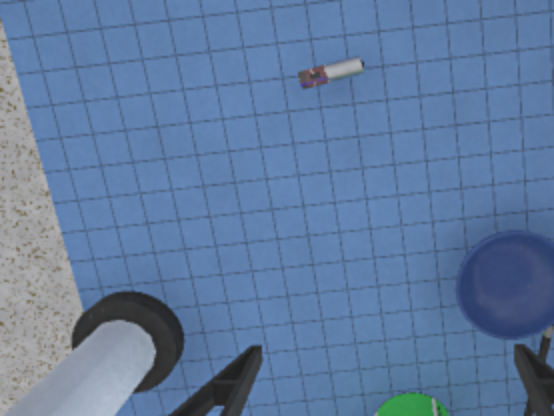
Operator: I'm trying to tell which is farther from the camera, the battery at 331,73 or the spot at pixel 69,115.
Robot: The spot at pixel 69,115
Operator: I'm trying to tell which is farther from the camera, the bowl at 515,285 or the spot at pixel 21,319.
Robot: The spot at pixel 21,319
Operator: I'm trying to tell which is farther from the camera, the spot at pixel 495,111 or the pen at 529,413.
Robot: The pen at 529,413
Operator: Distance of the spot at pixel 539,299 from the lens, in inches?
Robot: ~14.6 inches
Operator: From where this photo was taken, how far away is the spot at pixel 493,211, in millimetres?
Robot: ~365 millimetres
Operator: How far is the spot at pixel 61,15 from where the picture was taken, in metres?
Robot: ~0.402 metres
